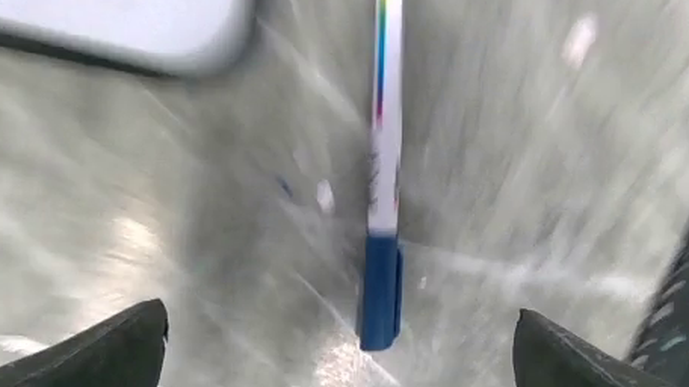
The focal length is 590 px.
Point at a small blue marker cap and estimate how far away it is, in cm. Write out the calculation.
Location: (381, 306)
Endpoints: (377, 350), (384, 237)
Size in the image = √((384 − 377)² + (350 − 237)²) = 113 px
Real size ≈ 4.1 cm
Depth = focal length × real size ÷ size in the image = 590 × 4.1 ÷ 113 = 21.4 cm
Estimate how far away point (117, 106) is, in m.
0.190
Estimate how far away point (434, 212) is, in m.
0.211
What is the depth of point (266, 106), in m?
0.197
